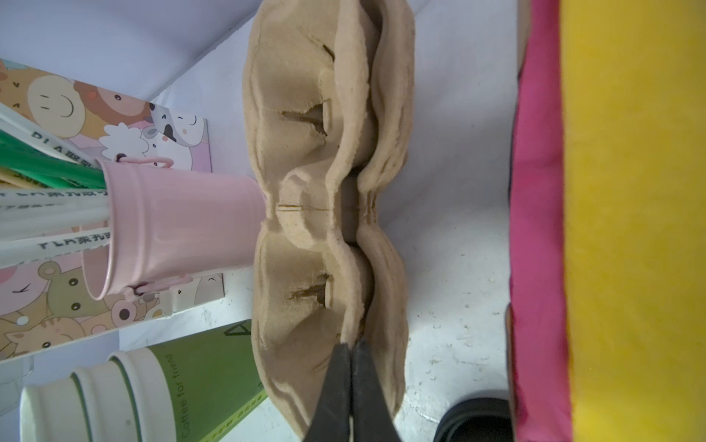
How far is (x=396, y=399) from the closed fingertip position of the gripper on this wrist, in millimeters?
30

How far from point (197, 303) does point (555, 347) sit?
298mm

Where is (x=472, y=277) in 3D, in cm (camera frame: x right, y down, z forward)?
(7.0, 3.3, 14.0)

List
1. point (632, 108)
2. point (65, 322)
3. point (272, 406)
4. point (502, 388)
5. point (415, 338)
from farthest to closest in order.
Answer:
1. point (272, 406)
2. point (65, 322)
3. point (415, 338)
4. point (502, 388)
5. point (632, 108)

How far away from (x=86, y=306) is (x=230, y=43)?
0.898 feet

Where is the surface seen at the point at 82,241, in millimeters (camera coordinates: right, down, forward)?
(-140, 14, 130)

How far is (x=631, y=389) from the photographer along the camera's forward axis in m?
0.07

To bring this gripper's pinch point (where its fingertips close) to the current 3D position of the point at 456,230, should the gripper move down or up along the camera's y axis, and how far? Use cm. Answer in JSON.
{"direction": "up", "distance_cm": 4.1}

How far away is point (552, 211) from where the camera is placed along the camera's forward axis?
85 mm

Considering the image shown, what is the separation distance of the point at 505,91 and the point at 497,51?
2.1 centimetres

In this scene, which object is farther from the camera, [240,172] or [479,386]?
[240,172]

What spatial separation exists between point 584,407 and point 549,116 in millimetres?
89

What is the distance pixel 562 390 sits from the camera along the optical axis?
8.2 cm

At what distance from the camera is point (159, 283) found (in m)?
0.18

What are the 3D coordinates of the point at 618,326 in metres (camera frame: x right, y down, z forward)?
(0.083, 0.032, 0.076)

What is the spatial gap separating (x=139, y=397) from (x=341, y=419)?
14.5 centimetres

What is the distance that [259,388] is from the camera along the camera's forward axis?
0.20 metres

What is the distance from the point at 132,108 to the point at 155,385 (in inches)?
9.53

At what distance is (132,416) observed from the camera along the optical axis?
5.15 inches

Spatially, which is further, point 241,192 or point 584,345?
point 241,192

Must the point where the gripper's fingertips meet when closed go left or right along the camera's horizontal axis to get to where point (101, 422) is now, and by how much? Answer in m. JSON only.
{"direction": "left", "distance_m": 0.121}

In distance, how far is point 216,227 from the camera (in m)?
0.20

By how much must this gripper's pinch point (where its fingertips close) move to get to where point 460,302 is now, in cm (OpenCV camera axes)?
(6.6, -0.3, 4.9)

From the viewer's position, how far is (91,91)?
22.4 centimetres

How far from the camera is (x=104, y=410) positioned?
126mm

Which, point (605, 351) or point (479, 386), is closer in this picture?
point (605, 351)

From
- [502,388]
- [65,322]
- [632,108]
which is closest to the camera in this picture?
[632,108]
